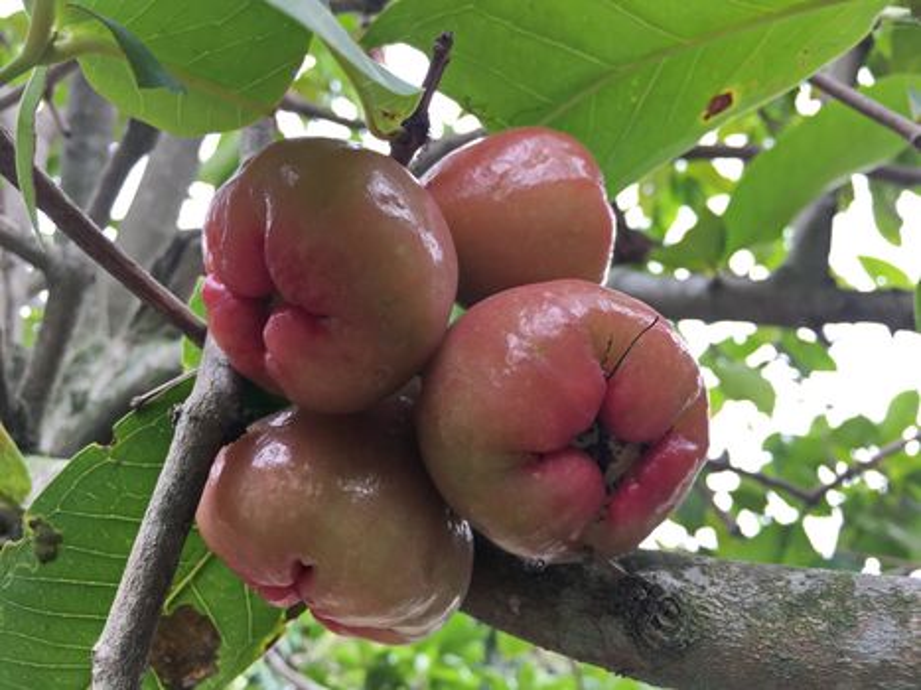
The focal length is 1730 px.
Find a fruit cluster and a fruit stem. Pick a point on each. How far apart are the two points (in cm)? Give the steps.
Fruit cluster: at (482, 397), depth ≈ 32.7 cm
Fruit stem: at (425, 101), depth ≈ 34.9 cm
Gap in the image plane ≈ 6.0 cm
Depth gap = 34.9 − 32.7 = 2.2 cm
Total distance = √(gap in the image plane² + depth gap²) = √(6.0² + 2.2²) = 6.4 cm
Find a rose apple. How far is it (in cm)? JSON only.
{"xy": [563, 420], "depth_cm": 32.5}
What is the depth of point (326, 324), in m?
0.327
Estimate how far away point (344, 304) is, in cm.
32.5
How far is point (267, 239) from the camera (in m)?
0.328
